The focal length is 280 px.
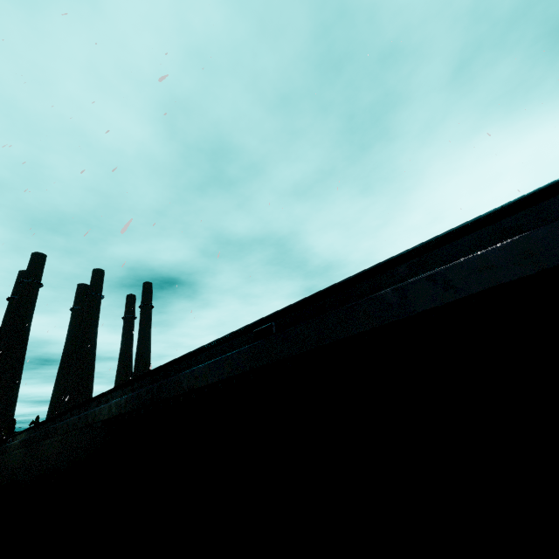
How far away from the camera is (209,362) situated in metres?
1.56

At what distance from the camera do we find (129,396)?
6.79ft

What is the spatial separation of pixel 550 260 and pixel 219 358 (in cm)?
138

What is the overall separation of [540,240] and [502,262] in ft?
0.32

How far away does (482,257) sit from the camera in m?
0.84

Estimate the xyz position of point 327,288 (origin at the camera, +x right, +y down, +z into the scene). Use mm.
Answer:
(203, 38, 1169)

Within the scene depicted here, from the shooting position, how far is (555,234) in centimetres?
74

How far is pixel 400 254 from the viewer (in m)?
1.00

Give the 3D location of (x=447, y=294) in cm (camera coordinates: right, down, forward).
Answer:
(53, 5, 88)

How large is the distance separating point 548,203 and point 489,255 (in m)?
0.22

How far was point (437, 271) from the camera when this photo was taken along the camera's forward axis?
91 centimetres

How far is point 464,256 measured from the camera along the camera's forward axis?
917 mm

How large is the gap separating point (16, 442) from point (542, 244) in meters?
5.87

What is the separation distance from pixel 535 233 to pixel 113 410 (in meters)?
2.71

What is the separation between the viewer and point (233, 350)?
153 centimetres

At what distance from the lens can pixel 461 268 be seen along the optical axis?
868mm

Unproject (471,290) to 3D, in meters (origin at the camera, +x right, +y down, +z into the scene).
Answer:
(0.57, 0.03, 0.84)
